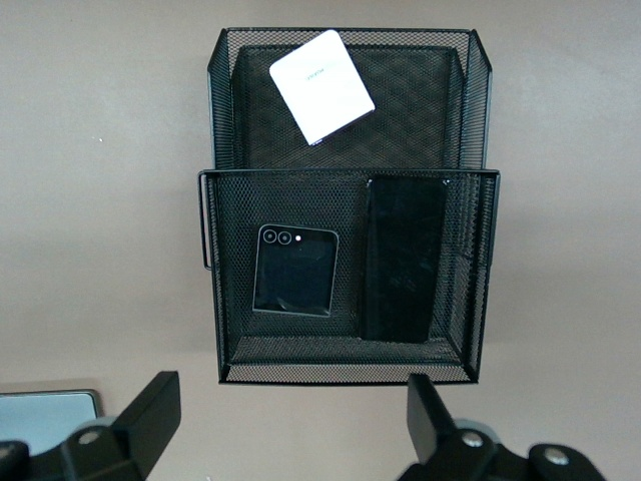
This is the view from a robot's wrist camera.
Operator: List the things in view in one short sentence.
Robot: There are black mesh baskets, a small pale device, a small black phone, a long black device, part of a light-blue flat object and two gripper fingers.
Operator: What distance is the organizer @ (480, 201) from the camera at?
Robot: Approximately 350mm.
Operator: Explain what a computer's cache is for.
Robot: A cache keeps frequently used data close at hand so it can be accessed faster.
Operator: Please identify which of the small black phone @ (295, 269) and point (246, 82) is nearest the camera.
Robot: The small black phone @ (295, 269).
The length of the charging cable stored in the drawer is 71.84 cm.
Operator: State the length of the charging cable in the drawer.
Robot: The charging cable is 71.84 cm long.
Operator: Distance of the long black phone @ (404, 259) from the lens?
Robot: Approximately 352mm.
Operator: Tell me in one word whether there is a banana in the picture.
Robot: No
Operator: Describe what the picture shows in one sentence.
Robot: Black mesh baskets holding phone-like devices sit on a pale surface, with the dark fingers of a gripper reaching in from the bottom edge.
